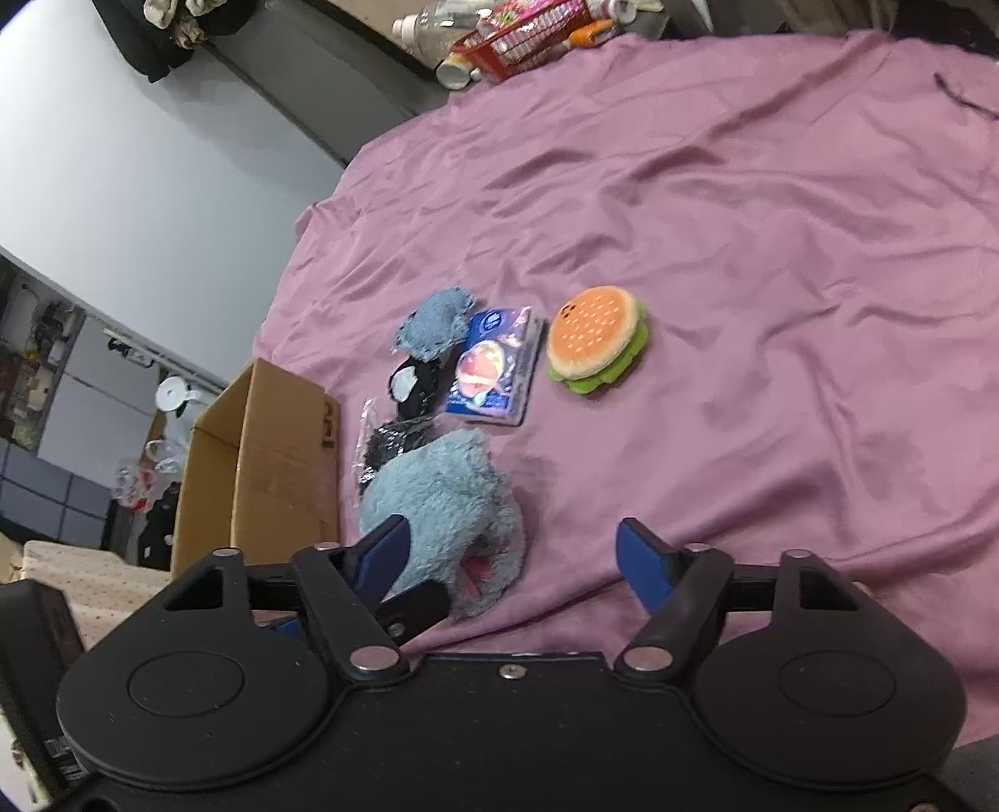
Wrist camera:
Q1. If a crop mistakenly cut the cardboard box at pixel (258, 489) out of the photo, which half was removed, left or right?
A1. left

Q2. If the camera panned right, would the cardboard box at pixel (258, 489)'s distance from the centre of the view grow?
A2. yes

